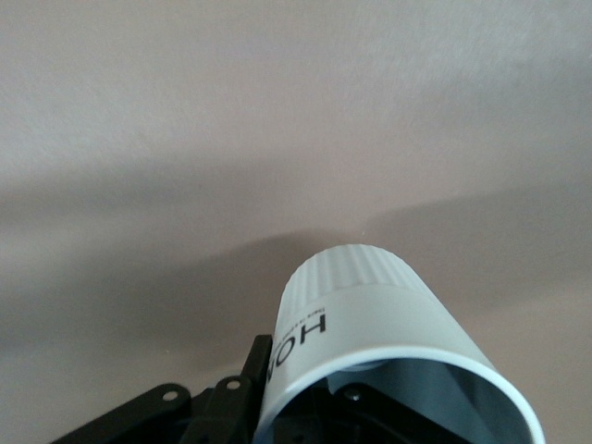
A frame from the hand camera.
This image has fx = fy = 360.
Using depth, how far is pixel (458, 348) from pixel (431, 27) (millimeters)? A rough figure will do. 191 mm
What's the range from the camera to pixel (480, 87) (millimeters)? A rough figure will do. 217 mm
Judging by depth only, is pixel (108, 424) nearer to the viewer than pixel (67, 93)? yes
